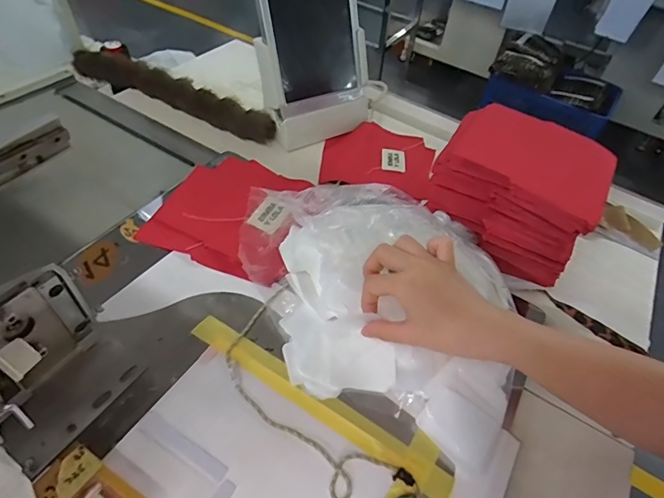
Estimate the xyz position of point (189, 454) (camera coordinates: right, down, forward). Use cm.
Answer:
(-11.2, 16.2, 34.5)

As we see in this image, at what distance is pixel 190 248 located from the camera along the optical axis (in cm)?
47.2

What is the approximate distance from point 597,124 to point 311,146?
6.456 feet

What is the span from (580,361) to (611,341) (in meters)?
0.18

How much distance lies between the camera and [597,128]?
208.0cm

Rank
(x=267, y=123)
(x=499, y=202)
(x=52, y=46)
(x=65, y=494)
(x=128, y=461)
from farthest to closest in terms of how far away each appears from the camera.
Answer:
(x=52, y=46) → (x=267, y=123) → (x=499, y=202) → (x=128, y=461) → (x=65, y=494)

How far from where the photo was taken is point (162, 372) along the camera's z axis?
390mm

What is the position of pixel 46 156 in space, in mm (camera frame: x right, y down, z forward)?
(-331, -107, 518)

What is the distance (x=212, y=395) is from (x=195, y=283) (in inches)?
4.69

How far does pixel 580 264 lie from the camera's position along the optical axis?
0.54 m

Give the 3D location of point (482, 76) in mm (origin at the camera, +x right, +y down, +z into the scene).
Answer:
(832, -955, 2337)

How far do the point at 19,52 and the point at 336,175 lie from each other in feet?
2.12

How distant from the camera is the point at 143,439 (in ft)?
1.15

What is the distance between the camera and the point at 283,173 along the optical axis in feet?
1.93

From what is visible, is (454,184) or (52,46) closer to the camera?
(454,184)

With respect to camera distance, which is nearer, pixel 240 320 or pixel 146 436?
pixel 146 436

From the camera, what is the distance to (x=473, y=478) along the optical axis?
343 mm

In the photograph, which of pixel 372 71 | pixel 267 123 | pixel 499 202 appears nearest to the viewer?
pixel 499 202

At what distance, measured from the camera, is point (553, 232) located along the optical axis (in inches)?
17.71

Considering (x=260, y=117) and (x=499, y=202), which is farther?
(x=260, y=117)

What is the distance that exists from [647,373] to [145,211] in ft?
1.75

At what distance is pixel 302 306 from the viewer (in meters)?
0.43

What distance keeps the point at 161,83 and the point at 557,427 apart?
684 mm
